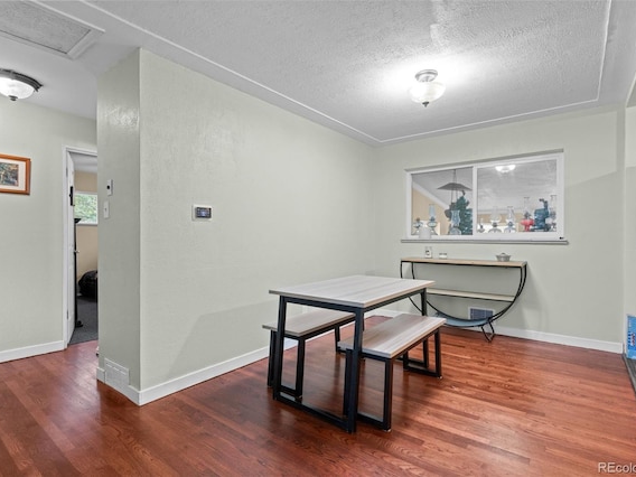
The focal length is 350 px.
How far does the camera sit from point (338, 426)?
2038 millimetres

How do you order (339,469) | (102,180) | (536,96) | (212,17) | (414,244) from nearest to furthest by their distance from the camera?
(339,469)
(212,17)
(102,180)
(536,96)
(414,244)

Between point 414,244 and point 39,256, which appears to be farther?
point 414,244

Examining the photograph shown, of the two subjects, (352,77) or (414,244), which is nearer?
(352,77)

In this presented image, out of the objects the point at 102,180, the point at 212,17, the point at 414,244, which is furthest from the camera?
the point at 414,244

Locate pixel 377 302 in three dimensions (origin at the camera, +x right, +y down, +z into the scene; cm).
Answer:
(36, 39, 214)

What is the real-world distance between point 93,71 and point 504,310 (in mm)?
4320

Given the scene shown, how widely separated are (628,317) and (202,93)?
416cm

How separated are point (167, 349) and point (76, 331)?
2341mm

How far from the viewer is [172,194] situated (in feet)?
8.16

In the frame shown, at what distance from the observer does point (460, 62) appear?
255cm

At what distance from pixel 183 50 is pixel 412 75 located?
1.69 m

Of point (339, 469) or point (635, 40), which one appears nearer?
point (339, 469)

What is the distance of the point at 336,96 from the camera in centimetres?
318

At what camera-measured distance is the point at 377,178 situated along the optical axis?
491 cm

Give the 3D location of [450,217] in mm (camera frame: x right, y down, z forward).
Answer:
(1676, -263, 4454)

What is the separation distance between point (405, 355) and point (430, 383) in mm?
320

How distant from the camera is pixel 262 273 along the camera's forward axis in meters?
3.22

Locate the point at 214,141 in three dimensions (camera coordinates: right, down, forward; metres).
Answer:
(-0.83, -0.77, 2.77)

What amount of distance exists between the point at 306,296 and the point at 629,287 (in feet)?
10.2

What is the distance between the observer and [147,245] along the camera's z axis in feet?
7.65

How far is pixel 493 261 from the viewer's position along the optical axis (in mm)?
3918

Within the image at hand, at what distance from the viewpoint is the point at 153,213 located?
7.78ft
